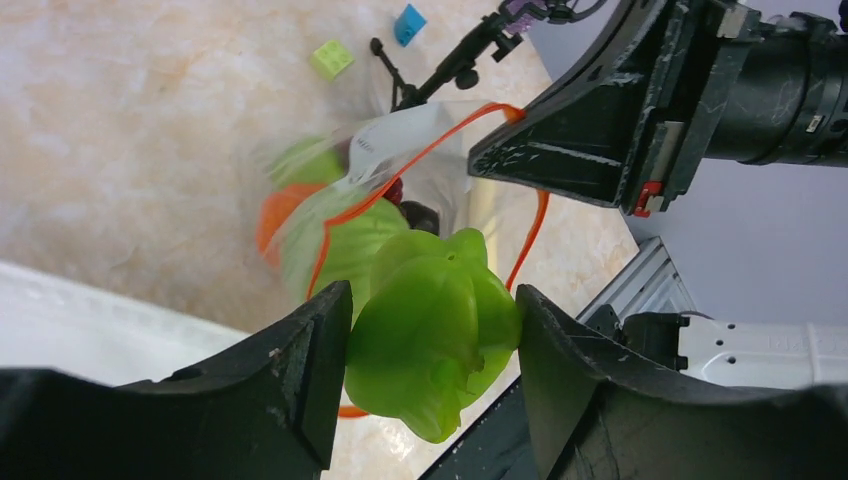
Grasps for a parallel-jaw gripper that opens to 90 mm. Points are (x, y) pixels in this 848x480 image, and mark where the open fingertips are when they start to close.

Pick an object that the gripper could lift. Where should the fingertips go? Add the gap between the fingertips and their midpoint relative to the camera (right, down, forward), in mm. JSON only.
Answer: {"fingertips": [[312, 44], [348, 81]], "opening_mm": 54, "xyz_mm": [-112, -198, 483]}

